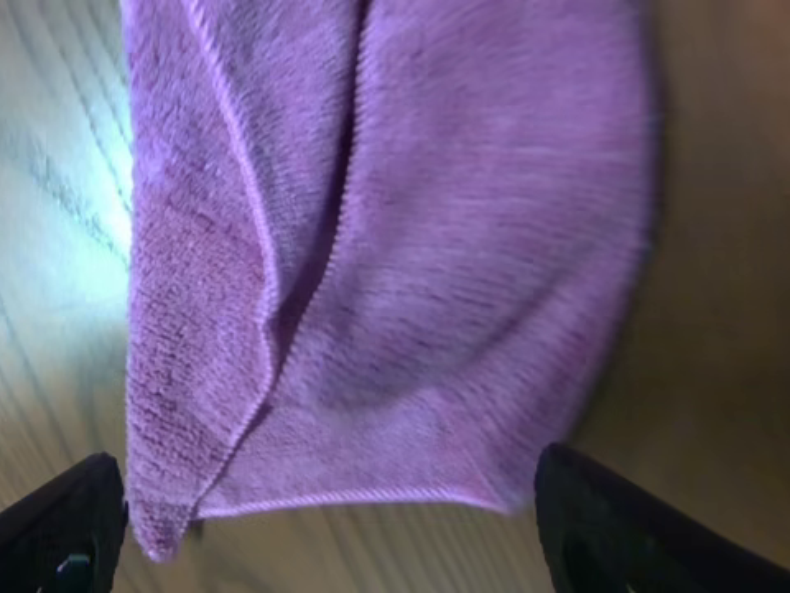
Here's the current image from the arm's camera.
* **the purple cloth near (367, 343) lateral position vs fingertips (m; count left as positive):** -0.015
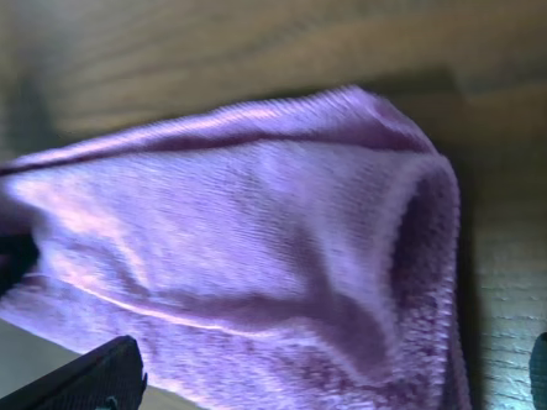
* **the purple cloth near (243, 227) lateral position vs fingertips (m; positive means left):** +0.031
